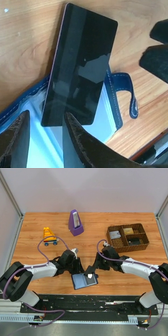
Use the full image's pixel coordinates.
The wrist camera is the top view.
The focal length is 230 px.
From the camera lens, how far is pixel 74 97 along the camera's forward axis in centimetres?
17.4

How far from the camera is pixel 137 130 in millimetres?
286

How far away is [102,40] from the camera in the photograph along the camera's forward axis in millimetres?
178

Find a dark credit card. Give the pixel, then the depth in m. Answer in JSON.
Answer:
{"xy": [79, 72], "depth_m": 0.171}

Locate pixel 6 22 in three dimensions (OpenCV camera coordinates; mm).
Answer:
(-45, -36, 129)

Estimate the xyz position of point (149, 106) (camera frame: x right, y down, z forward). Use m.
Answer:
(0.075, 0.027, 0.287)

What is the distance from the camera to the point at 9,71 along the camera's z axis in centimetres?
14.1

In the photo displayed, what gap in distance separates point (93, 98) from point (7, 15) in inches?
3.70

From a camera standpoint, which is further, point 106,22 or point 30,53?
point 106,22

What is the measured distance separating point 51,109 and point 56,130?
0.020 m

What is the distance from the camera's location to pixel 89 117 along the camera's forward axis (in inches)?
7.55

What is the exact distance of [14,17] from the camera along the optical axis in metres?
0.131

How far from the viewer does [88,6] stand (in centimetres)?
16.9

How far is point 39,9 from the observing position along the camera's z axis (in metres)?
0.142

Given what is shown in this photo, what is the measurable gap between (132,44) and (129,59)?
14mm

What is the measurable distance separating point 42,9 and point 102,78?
74 mm

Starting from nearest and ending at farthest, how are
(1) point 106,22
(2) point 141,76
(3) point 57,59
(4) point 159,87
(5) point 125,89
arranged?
(3) point 57,59 → (1) point 106,22 → (5) point 125,89 → (2) point 141,76 → (4) point 159,87

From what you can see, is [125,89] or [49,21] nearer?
[49,21]
